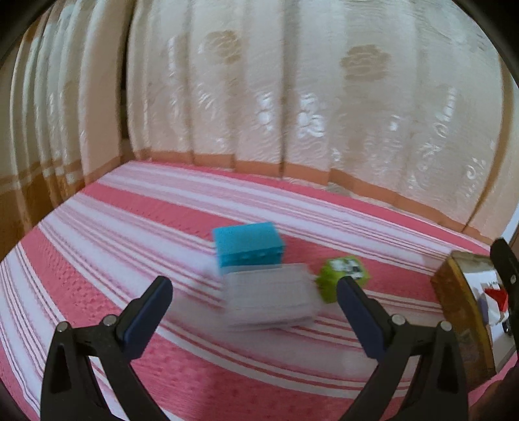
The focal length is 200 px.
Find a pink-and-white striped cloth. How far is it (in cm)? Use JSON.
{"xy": [143, 222], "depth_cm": 24.0}
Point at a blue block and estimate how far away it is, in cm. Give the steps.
Location: (251, 244)
Edge pixels: (216, 249), (283, 242)
Size in pixels = sqrt((283 - 216)^2 + (249 - 242)^2) = 67 px
True size ≈ 6.2 cm
Depth = focal length * true size / size in pixels = 200 * 6.2 / 67 = 18.5 cm
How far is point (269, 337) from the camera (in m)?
0.140
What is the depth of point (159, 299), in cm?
8.6
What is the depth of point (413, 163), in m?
0.284
